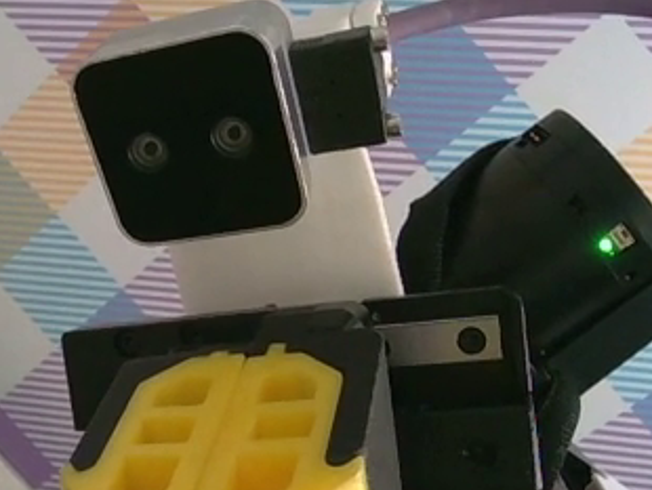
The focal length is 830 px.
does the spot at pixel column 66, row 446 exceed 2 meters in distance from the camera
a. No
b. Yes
a.
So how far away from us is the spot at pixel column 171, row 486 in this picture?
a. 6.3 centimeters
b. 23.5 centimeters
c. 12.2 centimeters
c.
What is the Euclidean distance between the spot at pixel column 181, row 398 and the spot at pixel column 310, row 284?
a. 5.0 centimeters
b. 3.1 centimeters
a.
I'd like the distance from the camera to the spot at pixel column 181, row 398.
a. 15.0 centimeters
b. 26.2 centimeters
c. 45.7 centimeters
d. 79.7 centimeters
a.
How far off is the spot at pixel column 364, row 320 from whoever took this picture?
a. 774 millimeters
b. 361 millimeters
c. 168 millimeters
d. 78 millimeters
c.
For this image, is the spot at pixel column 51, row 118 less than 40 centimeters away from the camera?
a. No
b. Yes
a.
